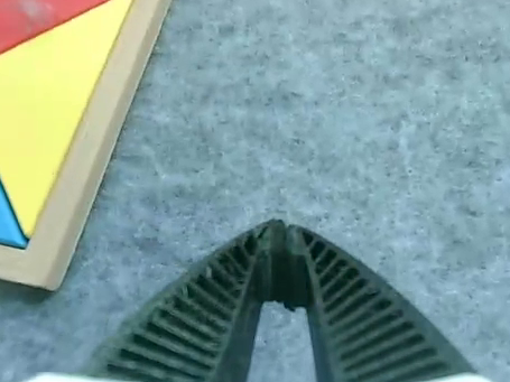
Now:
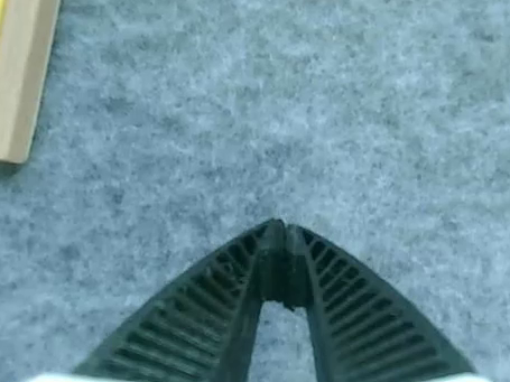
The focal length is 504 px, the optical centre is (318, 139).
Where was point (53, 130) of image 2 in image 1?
[87, 262]
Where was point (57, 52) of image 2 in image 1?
[104, 191]
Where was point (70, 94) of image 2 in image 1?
[108, 229]
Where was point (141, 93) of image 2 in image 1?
[172, 233]
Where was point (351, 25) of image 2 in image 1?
[360, 188]
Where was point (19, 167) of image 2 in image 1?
[50, 294]
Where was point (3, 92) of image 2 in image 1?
[53, 224]
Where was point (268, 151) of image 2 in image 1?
hidden
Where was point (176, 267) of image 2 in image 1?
out of view
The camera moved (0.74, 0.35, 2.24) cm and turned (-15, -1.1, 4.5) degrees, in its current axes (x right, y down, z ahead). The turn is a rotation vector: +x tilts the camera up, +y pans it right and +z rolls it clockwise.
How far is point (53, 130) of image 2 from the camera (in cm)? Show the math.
In image 1: (87, 262)
Lens distortion: small
Corrected for the turn = (87, 262) rotated by (15, 1.1, -4.5) degrees = (111, 144)
Shift in x = 111 - 53 = 58 px
Pixels from centre = 111 - 318 = -207 px
Depth = (focal length × move right - pixels from centre × move ahead) / shift = (504 × 0.74 - (-207) × 2.24) / 58 = (372.96 - (-463.68)) / 58 = 836.64 / 58 = 14.4 cm
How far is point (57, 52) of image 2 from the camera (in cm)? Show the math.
In image 1: (104, 191)
Lens distortion: small
Corrected for the turn = (104, 191) rotated by (15, 1.1, -4.5) degrees = (114, 75)
Shift in x = 114 - 57 = 57 px
Pixels from centre = 114 - 318 = -204 px
Depth = (focal length × move right - pixels from centre × move ahead) / shift = (504 × 0.74 - (-204) × 2.24) / 57 = (372.96 - (-456.96)) / 57 = 829.92 / 57 = 14.6 cm
